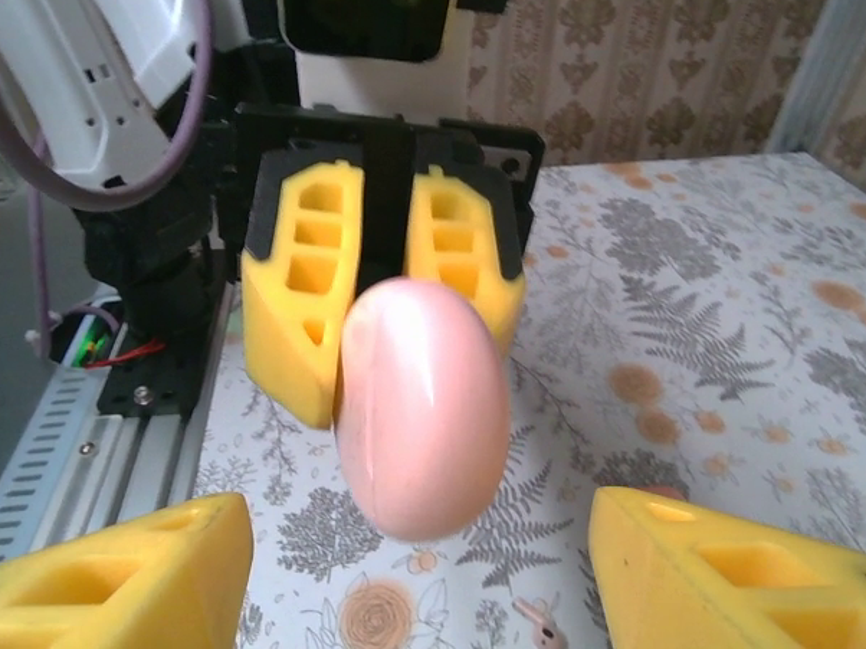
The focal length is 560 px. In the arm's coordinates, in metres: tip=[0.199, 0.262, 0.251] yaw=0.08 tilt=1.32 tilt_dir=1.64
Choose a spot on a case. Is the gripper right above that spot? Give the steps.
Case: pixel (422, 405)
Going straight down, the gripper lands at: (421, 517)
Error right in the image ≈ 0.000 m
Error up in the image ≈ 0.012 m
Image right, in the arm's axes = (cos(yaw), sin(yaw)) = (cos(0.08), sin(0.08)) = (0.997, 0.080)
Image up, in the arm's axes = (-sin(yaw), cos(yaw)) = (-0.080, 0.997)
Move = error right × image right + error up × image up = 0.000 × (0.997, 0.080) + 0.012 × (-0.080, 0.997) = (-0.001, 0.012) m
New position = tip + move = (0.199, 0.262) + (-0.001, 0.012) = (0.198, 0.274) m
Length of the move = √((-0.001)² + 0.012²) = 0.012 m
Lined up (within 0.02 m)? 0.012 < 0.02, so yes
